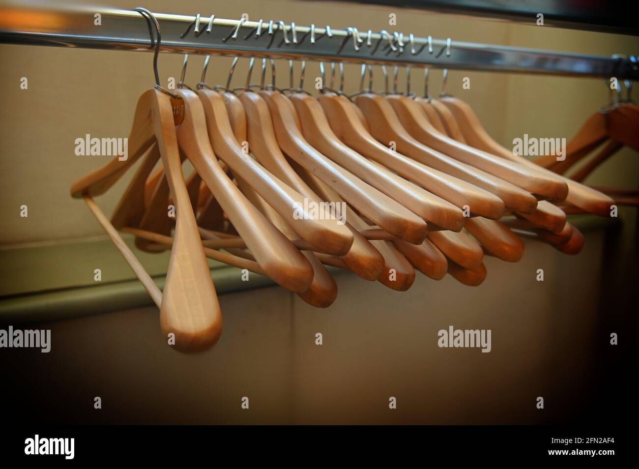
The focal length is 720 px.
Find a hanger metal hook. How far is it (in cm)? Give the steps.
Pixel: (157, 46)
Edge pixels: (146, 8), (165, 93)
Span in pixels = sqrt((165 - 146)^2 + (93 - 8)^2) = 87 px
Real span: about 7.4 cm
Depth = focal length * real span / span in pixels = 720 * 7.4 / 87 = 61.2 cm
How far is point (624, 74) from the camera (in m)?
0.816
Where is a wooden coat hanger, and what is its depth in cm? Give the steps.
Pixel: (186, 251)
Edge pixels: (140, 8), (198, 348)
Span in pixels = sqrt((198 - 140)^2 + (348 - 8)^2) = 345 px
Real span: about 24.7 cm
Depth = focal length * real span / span in pixels = 720 * 24.7 / 345 = 51.5 cm
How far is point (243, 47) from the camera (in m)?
0.655
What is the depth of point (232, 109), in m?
0.633
